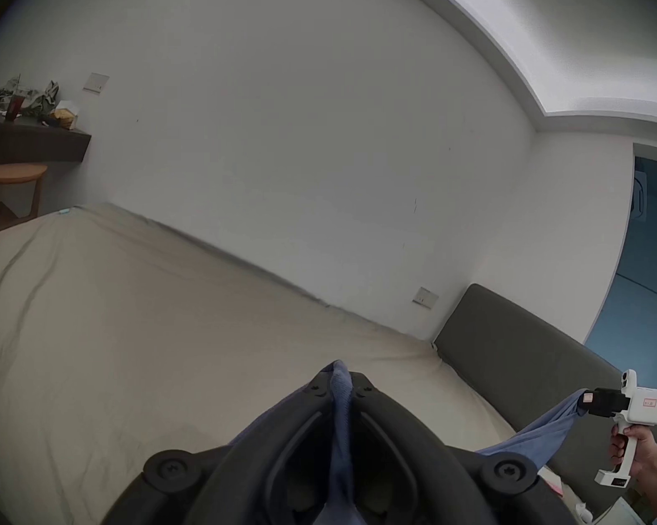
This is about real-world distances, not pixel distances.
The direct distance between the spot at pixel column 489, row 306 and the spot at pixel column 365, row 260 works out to 30 in.
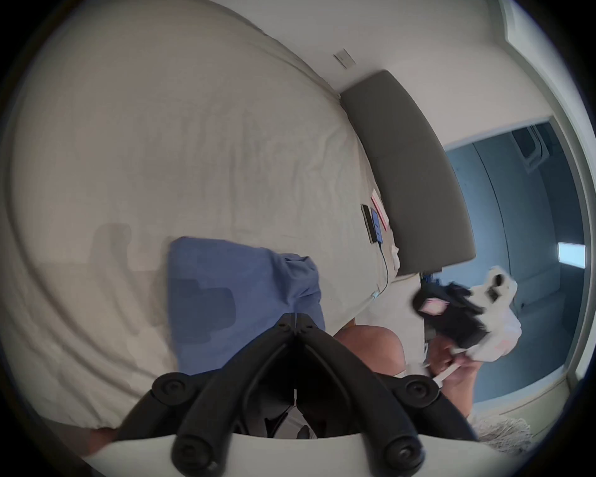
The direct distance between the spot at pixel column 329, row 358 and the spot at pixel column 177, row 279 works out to 7 in.
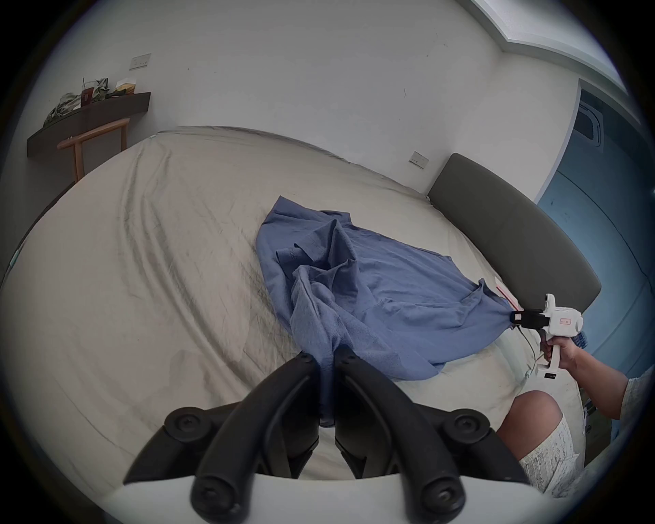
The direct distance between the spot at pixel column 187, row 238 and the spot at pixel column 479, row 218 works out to 59 in.
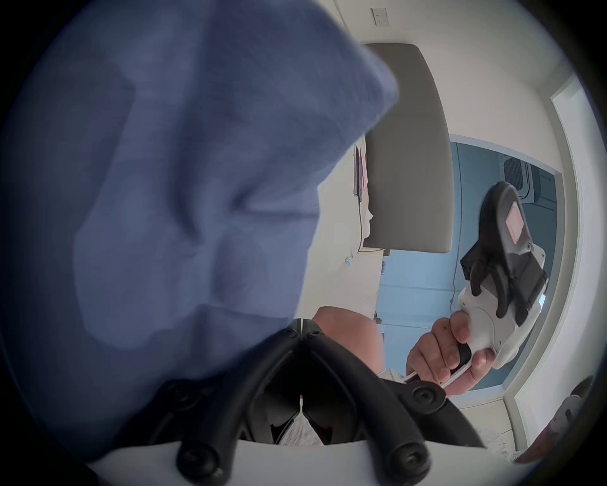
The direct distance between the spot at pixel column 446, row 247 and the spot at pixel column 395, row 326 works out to 170 in.
